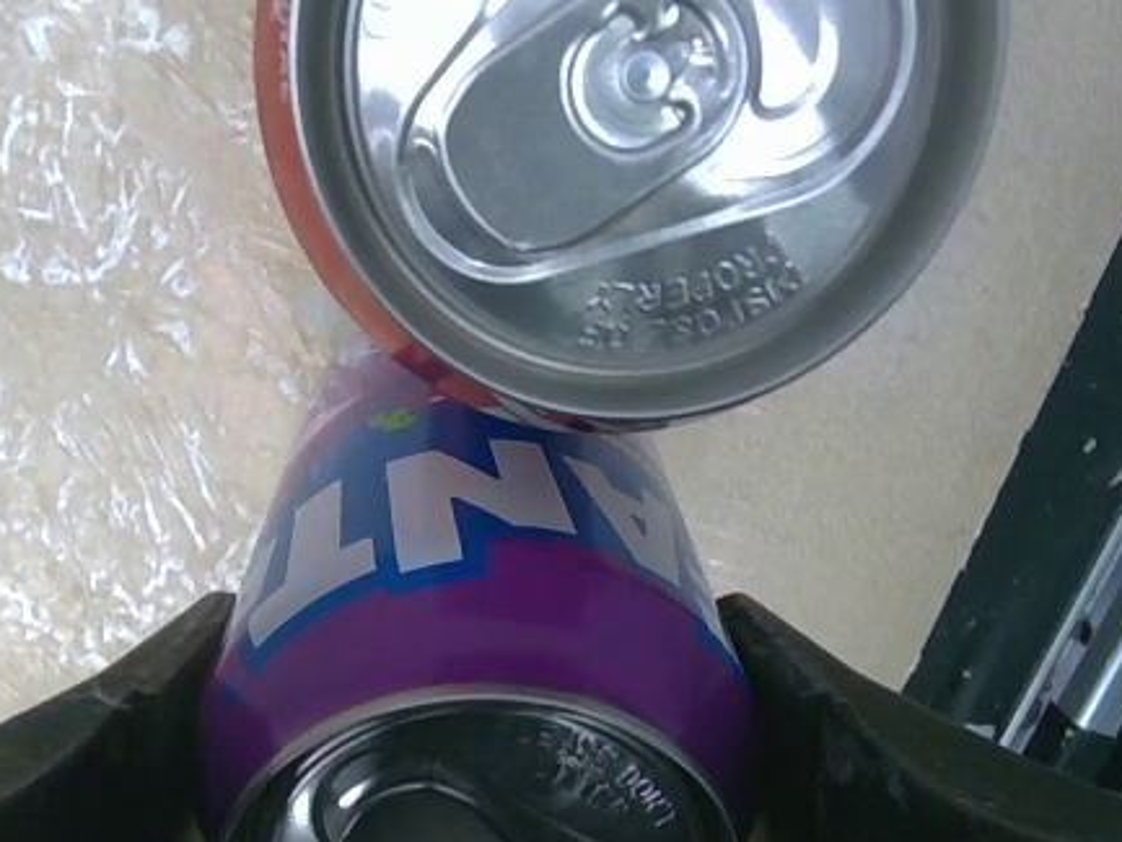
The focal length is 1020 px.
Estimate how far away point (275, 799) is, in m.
0.098
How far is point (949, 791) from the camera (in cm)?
7.9
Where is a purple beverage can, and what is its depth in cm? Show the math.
Pixel: (478, 755)
Edges: (223, 653), (745, 830)
Size in pixels = sqrt((745 - 223)**2 + (830 - 653)**2) = 551 px
Actual size ~ 5.7 cm
Distance = focal length * actual size / size in pixels = 1020 * 5.7 / 551 = 10.6 cm
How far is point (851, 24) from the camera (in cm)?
7.3
